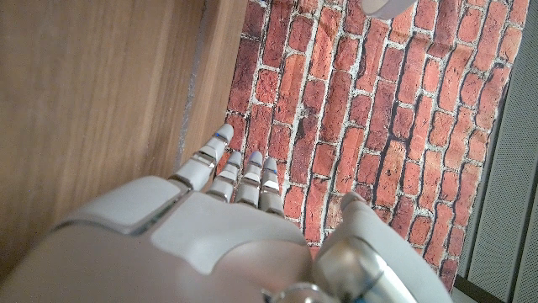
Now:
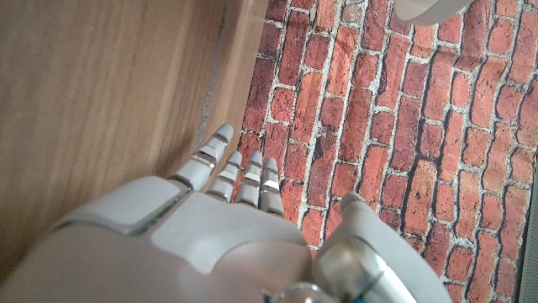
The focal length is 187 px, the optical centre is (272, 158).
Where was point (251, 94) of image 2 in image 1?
[236, 75]
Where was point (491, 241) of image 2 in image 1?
[447, 210]
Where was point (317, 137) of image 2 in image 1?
[299, 119]
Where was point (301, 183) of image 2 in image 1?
[284, 162]
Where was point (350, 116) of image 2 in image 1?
[330, 99]
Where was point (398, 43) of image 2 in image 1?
[378, 28]
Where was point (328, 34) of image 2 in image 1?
[311, 16]
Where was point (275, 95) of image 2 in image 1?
[259, 77]
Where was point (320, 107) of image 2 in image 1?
[303, 89]
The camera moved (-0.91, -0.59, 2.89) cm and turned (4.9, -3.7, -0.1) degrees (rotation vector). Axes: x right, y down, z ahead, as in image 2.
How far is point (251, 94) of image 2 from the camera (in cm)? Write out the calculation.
Match in image 1: (236, 75)
Lens distortion: small, but non-square pixels can throw off triangulation
Estimated depth ≈ 50.8 cm
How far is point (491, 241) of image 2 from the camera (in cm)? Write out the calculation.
Match in image 1: (447, 210)
Lens distortion: small, but non-square pixels can throw off triangulation
Estimated depth ≈ 52.4 cm
